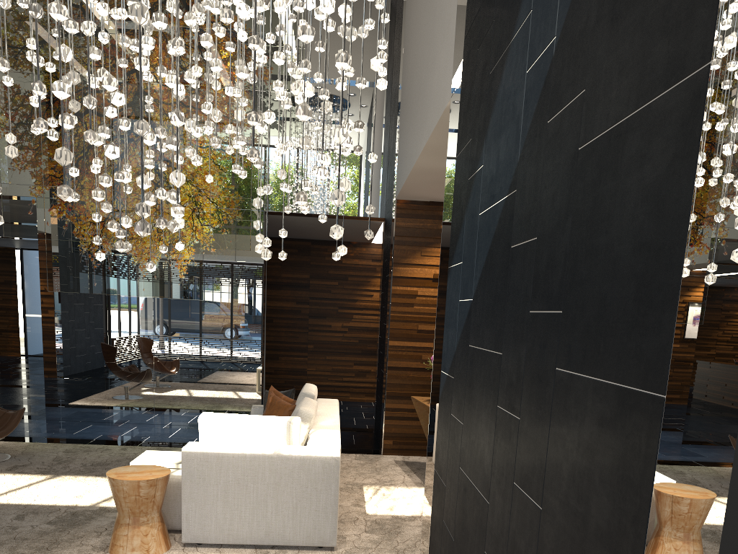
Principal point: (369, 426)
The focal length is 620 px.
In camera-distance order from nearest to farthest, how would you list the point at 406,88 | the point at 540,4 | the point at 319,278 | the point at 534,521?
the point at 534,521
the point at 540,4
the point at 406,88
the point at 319,278

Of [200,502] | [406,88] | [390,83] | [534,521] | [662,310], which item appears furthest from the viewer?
[390,83]

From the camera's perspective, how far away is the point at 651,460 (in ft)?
3.82

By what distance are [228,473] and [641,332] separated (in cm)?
321

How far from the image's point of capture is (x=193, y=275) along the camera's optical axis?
7.96 m

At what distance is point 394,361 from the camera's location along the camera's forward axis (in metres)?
6.93

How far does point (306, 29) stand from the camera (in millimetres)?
1586

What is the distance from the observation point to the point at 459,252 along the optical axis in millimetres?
3062

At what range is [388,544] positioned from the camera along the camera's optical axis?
4.37 metres

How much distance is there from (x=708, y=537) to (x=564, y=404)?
67 centimetres

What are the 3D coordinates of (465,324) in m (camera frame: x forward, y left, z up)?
(2.86, -0.44, 0.47)

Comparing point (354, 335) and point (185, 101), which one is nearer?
point (185, 101)

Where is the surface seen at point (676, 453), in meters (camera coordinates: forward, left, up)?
(1.08, -0.54, -0.05)

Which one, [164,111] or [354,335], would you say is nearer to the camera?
[164,111]

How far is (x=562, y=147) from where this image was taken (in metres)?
1.69

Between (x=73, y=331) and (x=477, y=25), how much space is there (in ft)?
22.1

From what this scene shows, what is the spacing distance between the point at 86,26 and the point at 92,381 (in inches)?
283

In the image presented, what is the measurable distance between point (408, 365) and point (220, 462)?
3.34 meters

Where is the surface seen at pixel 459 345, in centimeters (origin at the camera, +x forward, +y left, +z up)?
(297, -43, 39)

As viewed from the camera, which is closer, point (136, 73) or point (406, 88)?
point (406, 88)

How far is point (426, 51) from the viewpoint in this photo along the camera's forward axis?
459cm

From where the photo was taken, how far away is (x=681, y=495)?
1.06 m

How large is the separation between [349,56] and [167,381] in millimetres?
7000
